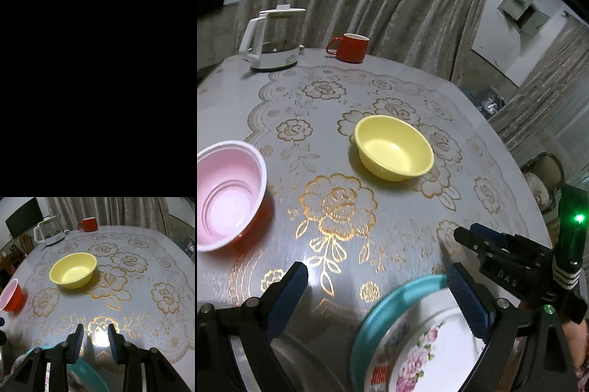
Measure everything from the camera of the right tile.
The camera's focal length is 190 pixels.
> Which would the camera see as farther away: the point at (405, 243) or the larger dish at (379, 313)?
Looks like the point at (405, 243).
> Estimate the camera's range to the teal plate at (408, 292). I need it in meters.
Roughly 0.175 meters.
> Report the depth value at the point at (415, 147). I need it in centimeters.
Depth: 27.9 centimeters.
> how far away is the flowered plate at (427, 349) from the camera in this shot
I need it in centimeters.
About 14.1 centimeters.
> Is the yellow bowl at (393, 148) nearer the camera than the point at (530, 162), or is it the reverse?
The yellow bowl at (393, 148), it seems.
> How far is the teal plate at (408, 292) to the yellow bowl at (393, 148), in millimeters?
About 211 millimeters.
